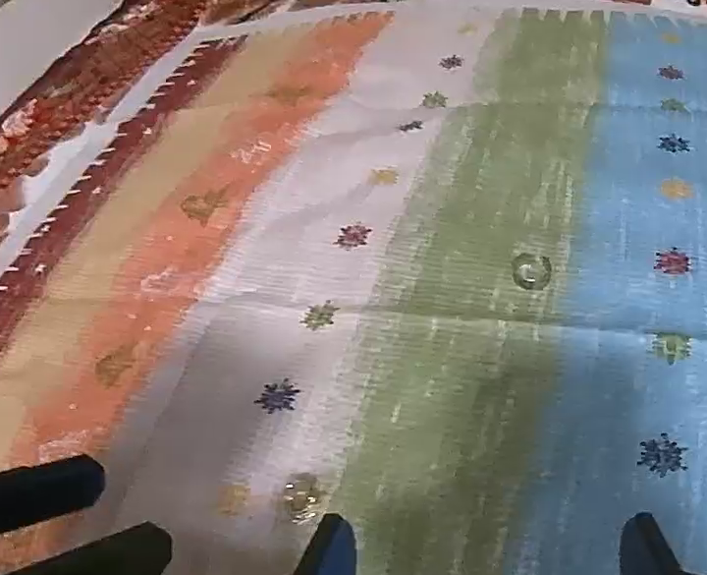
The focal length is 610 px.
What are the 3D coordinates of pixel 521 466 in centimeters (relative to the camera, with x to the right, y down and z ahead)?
(7.3, 7.8, 24.8)

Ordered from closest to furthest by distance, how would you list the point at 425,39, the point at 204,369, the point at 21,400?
the point at 204,369 < the point at 21,400 < the point at 425,39

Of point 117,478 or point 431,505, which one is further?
point 117,478

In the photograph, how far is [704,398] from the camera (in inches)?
9.43

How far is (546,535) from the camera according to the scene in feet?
0.730

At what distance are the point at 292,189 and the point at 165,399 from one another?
0.579 feet

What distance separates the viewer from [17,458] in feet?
1.102

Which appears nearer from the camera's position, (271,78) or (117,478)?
(117,478)

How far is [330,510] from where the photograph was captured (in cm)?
26.0

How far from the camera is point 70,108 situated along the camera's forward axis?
70.5 centimetres

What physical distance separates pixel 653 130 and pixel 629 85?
0.069m

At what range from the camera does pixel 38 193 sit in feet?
1.910

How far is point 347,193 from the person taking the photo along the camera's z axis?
410 mm

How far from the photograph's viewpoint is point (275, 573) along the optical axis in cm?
24.6

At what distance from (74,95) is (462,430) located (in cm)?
71.8

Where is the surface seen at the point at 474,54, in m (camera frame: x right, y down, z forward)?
(0.098, -0.212, 0.508)

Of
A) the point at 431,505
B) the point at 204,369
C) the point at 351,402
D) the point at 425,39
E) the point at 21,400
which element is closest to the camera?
the point at 431,505

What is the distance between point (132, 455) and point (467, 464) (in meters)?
0.184

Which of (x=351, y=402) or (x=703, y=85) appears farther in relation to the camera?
(x=703, y=85)

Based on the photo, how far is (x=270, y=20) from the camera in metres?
0.701

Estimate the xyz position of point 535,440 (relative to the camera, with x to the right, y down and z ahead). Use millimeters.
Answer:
(80, 68, 254)

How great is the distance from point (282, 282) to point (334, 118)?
18.0 cm

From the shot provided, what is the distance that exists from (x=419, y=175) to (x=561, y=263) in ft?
0.418
